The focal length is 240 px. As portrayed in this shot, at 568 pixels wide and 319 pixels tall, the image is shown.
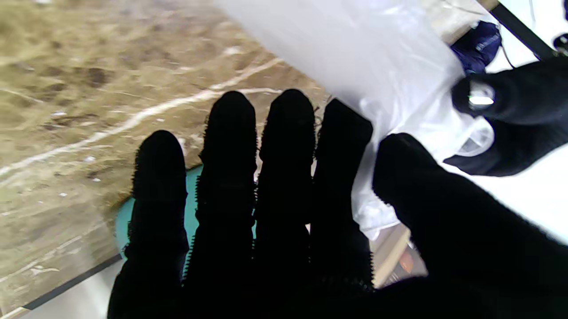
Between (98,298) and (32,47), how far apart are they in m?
0.541

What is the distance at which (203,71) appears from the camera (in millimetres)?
159

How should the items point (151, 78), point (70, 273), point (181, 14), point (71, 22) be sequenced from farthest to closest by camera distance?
point (70, 273) > point (151, 78) > point (181, 14) > point (71, 22)

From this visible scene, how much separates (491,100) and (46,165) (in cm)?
25.2

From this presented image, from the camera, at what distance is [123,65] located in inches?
4.74

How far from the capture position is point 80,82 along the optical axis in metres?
0.114

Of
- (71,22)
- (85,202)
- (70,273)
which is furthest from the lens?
(70,273)

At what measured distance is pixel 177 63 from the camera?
0.140m

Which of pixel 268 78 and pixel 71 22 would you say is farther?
pixel 268 78

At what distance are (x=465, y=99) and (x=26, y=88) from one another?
0.204 metres

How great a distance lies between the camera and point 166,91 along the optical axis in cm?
15.4

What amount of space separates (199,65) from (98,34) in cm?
5.8

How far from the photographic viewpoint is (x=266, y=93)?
0.242 meters

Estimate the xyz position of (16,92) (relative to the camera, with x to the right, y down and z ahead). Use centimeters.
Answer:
(-11.0, -2.8, 10.0)

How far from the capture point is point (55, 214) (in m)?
0.199

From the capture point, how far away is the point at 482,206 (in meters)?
0.054

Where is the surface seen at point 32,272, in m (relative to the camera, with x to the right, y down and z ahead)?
(-0.284, 0.134, 0.277)

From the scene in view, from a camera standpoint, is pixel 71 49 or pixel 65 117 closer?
pixel 71 49

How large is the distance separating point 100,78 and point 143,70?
20 millimetres

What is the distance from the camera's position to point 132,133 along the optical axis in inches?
6.67

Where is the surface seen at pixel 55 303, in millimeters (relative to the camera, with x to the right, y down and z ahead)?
(-399, 263, 430)

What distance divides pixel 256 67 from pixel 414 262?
0.902 metres

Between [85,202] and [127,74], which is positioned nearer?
[127,74]
